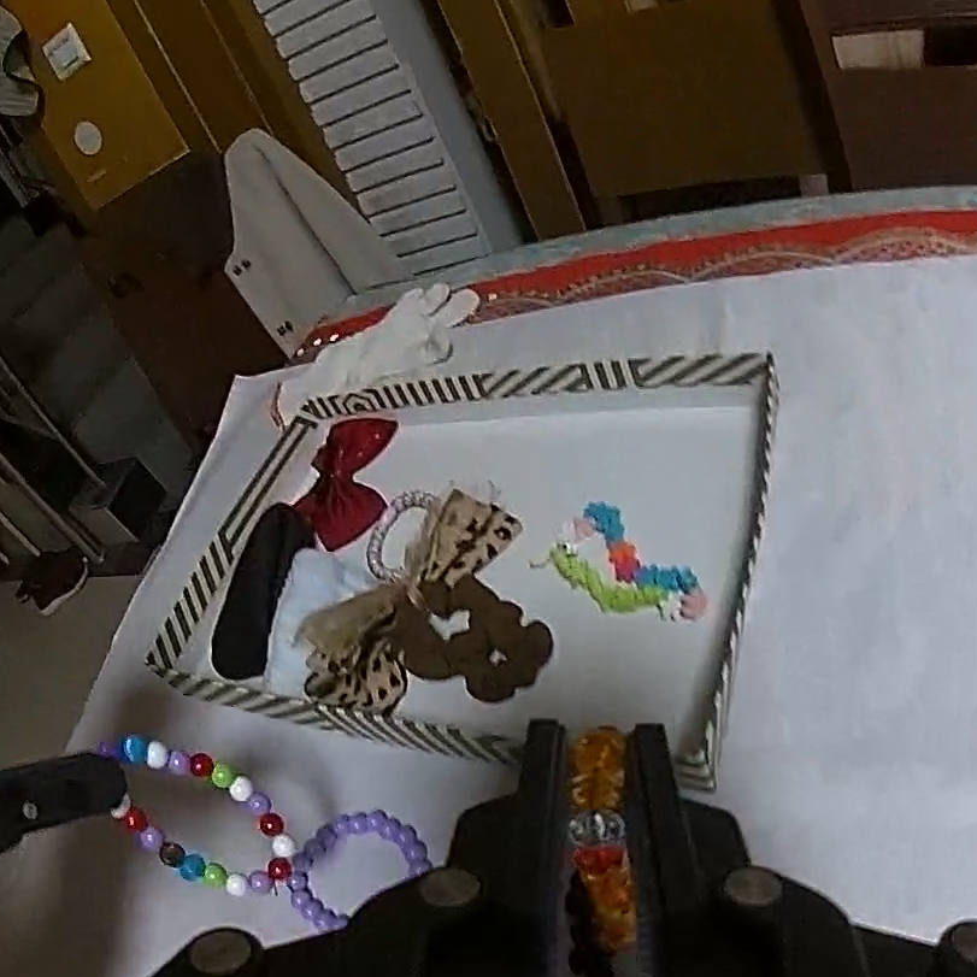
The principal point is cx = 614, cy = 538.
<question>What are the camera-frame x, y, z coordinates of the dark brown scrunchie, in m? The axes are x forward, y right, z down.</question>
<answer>0.327, -0.038, 0.044</answer>
